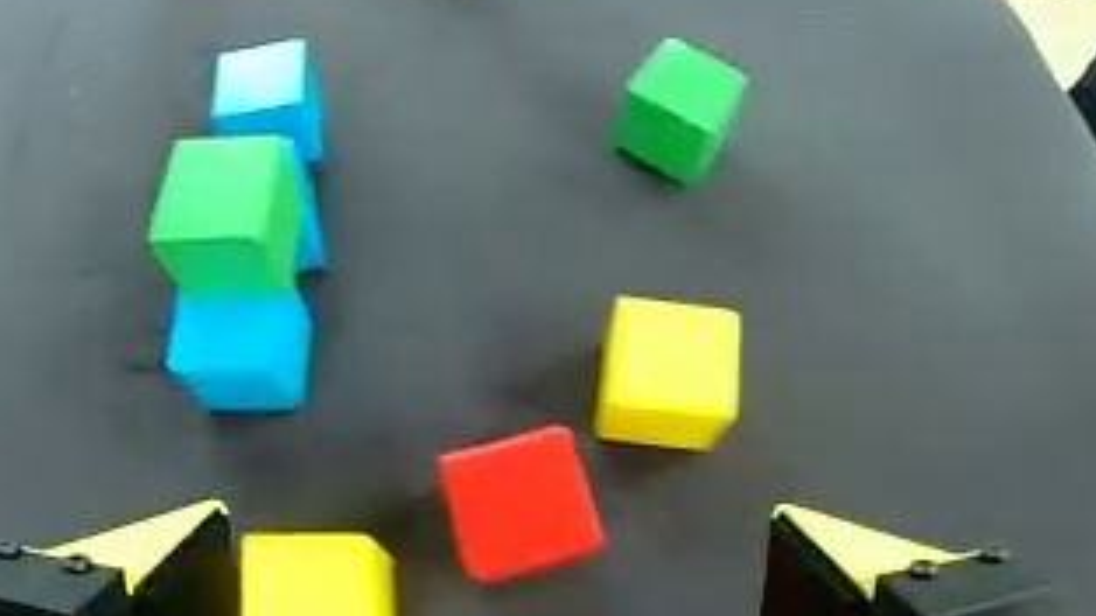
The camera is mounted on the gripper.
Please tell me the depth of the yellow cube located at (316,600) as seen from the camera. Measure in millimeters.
The yellow cube located at (316,600) sits about 145 mm away.
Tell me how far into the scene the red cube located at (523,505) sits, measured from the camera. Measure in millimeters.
159 mm or so.
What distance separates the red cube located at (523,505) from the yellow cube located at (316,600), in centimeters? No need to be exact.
About 5 cm.
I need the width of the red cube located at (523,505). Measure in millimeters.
Maybe 33 mm.
